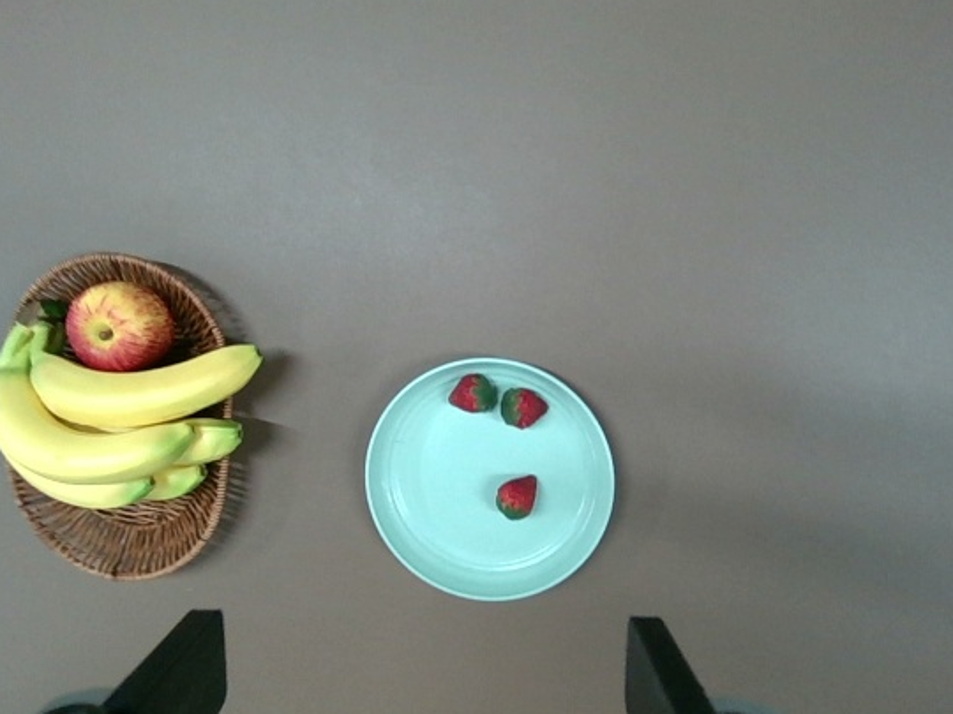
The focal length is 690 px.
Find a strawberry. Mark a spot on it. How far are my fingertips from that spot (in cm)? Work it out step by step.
Where the fingertips would meet: at (426, 655), depth ≈ 16.4 cm
Strawberry: at (473, 394), depth ≈ 52.7 cm
Forward = object depth − fingertip depth = 52.7 − 16.4 = 36.3 cm
Right of the fingertips ≈ 1.4 cm
Down from the fingertips ≈ -6.5 cm
Distance = √(forward² + right² + down²) = √(36.3² + 1.4² + (-6.5)²) = 36.9 cm
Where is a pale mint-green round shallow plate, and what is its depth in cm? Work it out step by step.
Position in the image: (438, 459)
Edge pixels: (366, 479), (613, 479)
Size in pixels = 613 − 366 = 247 px
True size ≈ 19.8 cm
Distance from the camera = focal length × true size / size in pixels = 690 × 19.8 / 247 = 55.3 cm
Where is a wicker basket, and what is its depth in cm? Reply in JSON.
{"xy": [140, 540], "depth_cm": 60.6}
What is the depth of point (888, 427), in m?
0.520
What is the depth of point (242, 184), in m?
0.557
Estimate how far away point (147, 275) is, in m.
0.548
